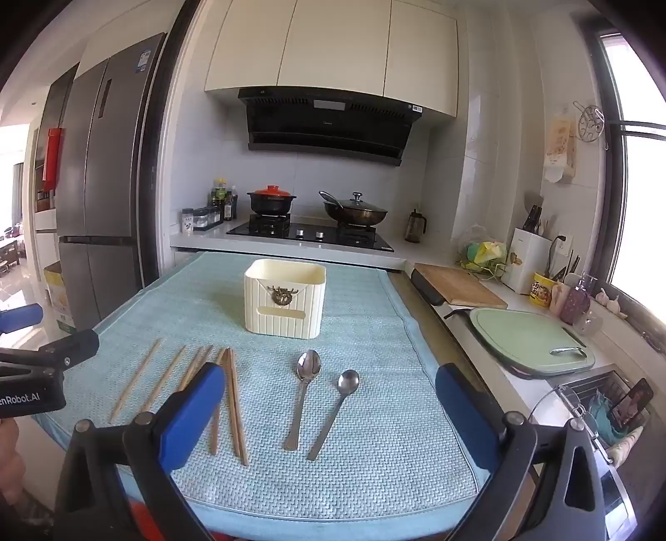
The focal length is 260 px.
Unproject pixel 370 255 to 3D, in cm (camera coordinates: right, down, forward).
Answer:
(16.2, -12.8, 99.9)

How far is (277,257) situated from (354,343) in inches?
22.75

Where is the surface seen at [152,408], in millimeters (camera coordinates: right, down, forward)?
(-262, 179, 281)

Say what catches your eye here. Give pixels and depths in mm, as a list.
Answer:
- box (285, 297): 483 mm
- chopsticks (233, 399): 337 mm
- wooden board (458, 285): 719 mm
- green cutting board (529, 341): 445 mm
- spoons (308, 370): 416 mm

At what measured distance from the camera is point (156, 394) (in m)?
0.309

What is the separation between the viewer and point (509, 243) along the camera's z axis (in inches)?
34.55

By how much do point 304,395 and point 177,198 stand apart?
3.418ft

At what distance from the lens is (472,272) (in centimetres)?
95.4

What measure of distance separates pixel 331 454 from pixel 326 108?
137.6cm

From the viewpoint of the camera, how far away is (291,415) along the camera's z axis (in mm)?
336

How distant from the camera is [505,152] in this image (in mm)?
821

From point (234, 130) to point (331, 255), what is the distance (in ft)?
3.487

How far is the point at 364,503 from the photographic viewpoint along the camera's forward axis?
0.705 feet

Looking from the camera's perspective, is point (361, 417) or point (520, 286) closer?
point (361, 417)

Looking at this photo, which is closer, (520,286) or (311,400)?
(311,400)

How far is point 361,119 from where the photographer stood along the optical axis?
110.7 centimetres

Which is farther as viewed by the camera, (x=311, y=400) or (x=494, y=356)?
(x=494, y=356)

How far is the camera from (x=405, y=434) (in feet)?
1.050
